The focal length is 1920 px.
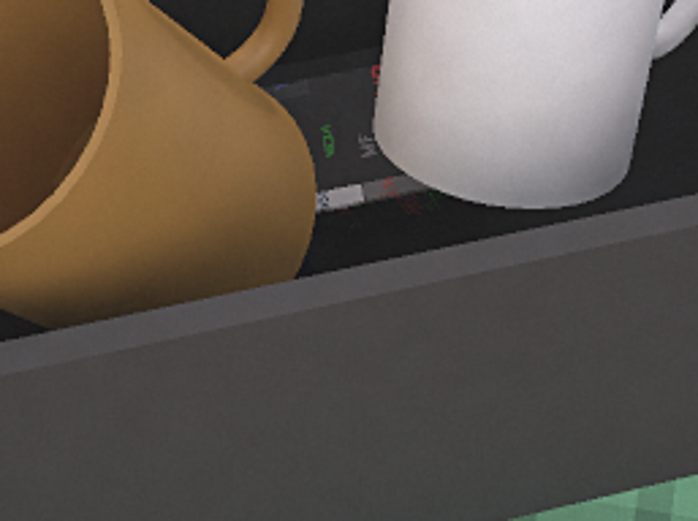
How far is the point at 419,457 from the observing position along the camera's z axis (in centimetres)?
56.1

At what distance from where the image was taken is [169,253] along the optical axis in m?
0.505

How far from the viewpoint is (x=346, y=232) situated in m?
0.673

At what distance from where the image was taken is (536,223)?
672 mm

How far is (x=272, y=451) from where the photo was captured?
1.754ft

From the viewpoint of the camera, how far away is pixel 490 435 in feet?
1.837

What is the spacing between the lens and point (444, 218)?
675 millimetres
